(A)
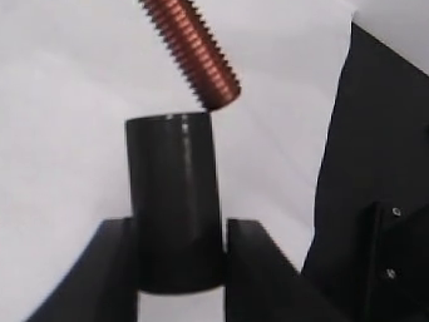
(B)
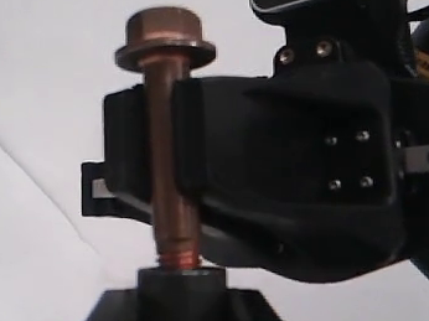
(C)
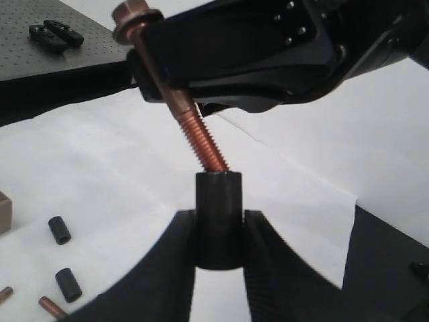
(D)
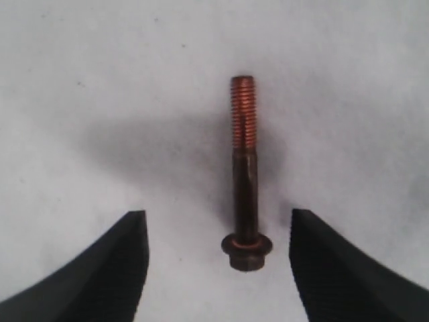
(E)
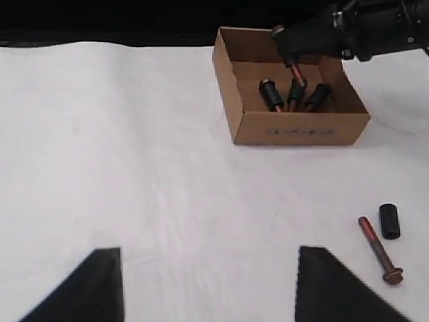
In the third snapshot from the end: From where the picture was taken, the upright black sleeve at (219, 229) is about 11 centimetres away.
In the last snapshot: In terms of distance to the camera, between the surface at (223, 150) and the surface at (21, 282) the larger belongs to the surface at (223, 150).
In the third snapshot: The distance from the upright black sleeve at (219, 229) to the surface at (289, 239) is 50 centimetres.
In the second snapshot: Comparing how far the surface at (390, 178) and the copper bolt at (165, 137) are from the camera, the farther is the surface at (390, 178).
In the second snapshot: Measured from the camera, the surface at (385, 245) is 16 centimetres away.
